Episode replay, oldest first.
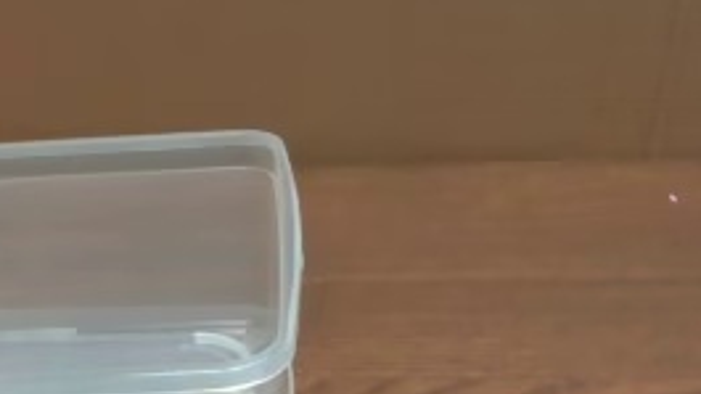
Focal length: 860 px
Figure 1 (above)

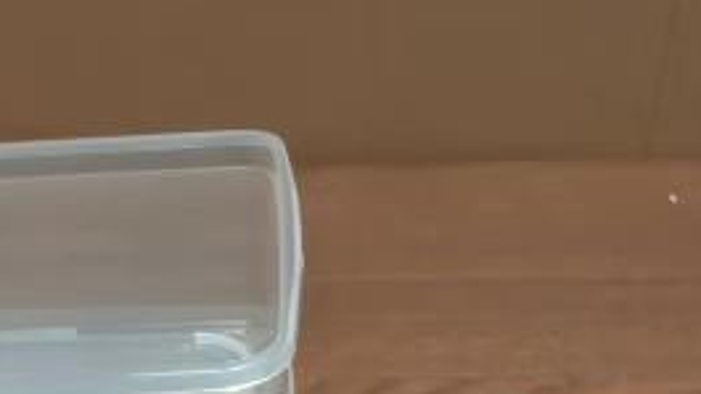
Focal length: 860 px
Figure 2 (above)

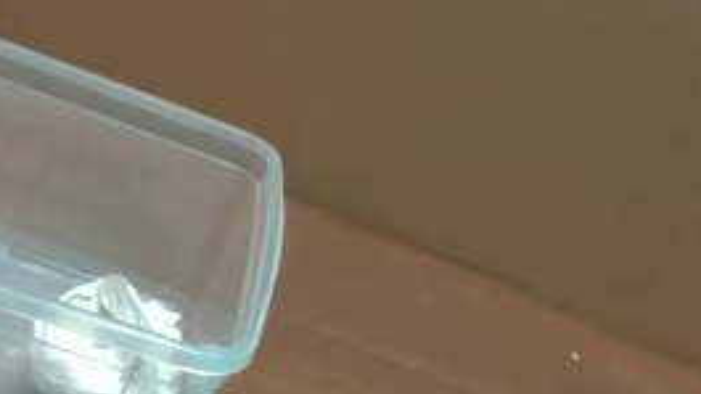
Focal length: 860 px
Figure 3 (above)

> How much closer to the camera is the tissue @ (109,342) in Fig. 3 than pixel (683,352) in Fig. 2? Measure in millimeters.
192 mm.
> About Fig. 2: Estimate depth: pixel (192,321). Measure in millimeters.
423 mm.
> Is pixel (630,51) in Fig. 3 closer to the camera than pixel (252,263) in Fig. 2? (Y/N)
N.
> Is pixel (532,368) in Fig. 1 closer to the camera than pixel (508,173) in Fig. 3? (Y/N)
Y.
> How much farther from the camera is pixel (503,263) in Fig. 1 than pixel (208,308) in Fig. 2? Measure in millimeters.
74 mm.
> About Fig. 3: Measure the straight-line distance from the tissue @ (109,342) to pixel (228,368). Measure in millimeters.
35 mm.
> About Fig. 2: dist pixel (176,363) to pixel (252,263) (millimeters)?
61 mm.
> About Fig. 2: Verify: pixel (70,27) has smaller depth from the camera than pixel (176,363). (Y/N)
N.
